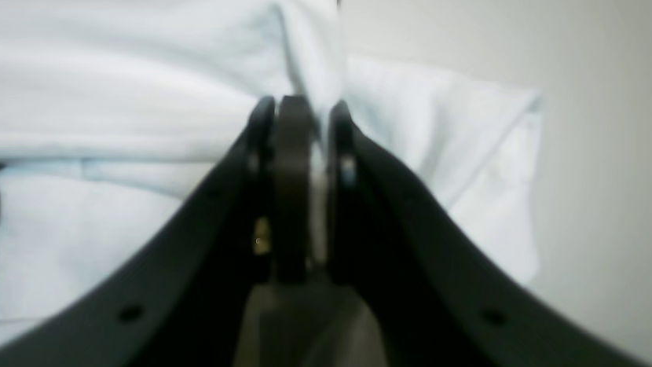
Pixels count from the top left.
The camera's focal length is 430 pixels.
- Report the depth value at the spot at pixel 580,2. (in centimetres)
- Looks like 12.9 cm.
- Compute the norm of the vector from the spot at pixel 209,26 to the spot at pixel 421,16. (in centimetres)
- Approximately 6.2 cm.
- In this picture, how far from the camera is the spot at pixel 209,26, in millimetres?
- 118 mm, roughly.
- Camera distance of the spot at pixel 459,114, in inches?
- Looks like 4.5 in.
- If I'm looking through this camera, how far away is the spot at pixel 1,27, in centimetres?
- Close to 11.9 cm.
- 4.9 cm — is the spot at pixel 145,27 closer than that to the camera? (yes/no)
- no
